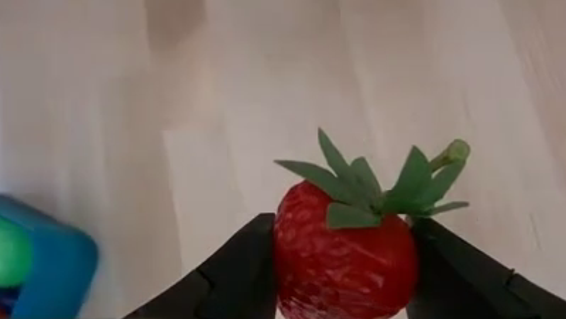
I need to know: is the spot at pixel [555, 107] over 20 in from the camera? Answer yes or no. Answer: no
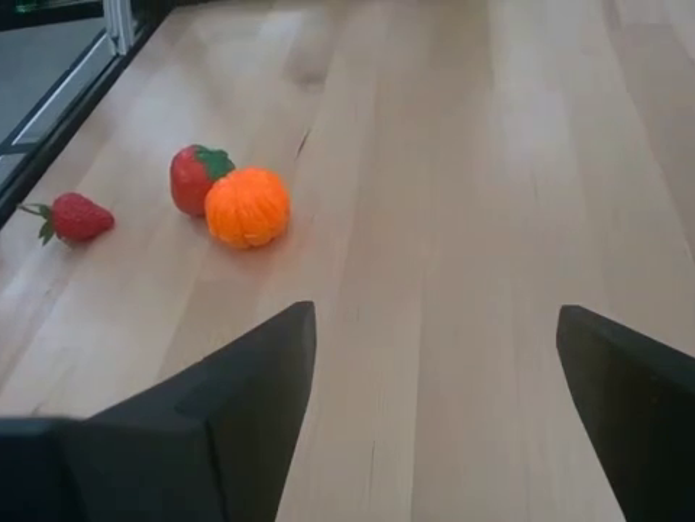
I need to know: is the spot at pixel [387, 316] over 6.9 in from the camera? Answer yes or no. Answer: yes
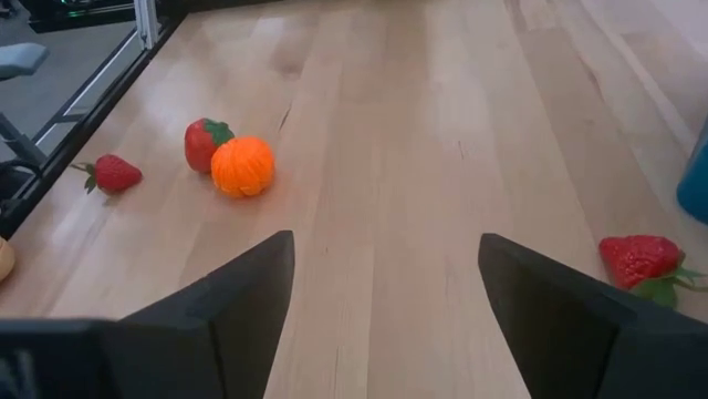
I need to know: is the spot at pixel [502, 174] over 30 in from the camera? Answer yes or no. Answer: no
